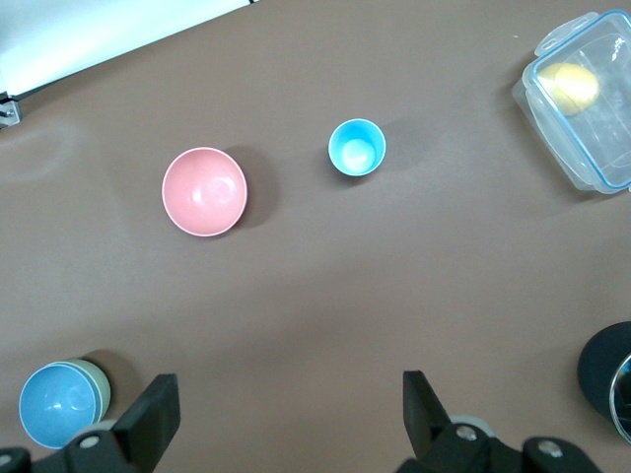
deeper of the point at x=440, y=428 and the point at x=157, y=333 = point at x=157, y=333
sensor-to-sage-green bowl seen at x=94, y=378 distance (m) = 0.621
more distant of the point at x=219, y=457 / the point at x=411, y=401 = point at x=219, y=457
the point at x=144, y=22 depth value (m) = 0.612
